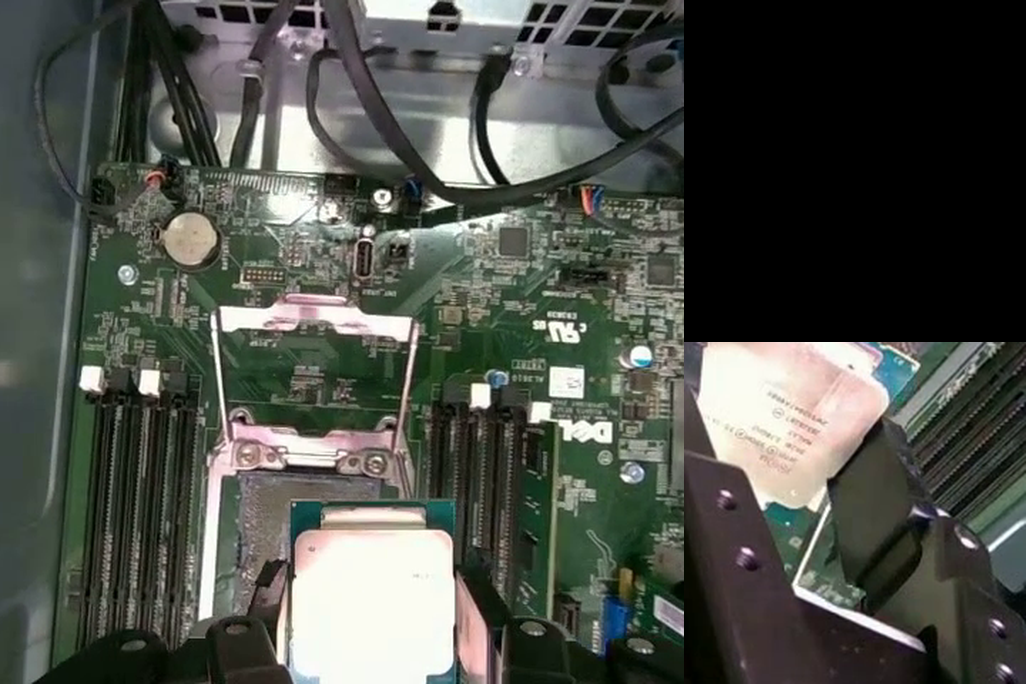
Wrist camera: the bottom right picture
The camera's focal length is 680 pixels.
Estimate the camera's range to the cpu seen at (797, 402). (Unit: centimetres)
14.9 cm.
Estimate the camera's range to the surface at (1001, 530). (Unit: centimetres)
25.0 cm.
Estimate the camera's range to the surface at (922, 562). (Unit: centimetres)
12.6 cm.
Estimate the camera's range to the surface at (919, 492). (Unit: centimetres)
14.2 cm.
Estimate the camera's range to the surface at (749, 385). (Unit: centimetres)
14.5 cm.
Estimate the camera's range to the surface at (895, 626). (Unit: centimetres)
11.7 cm.
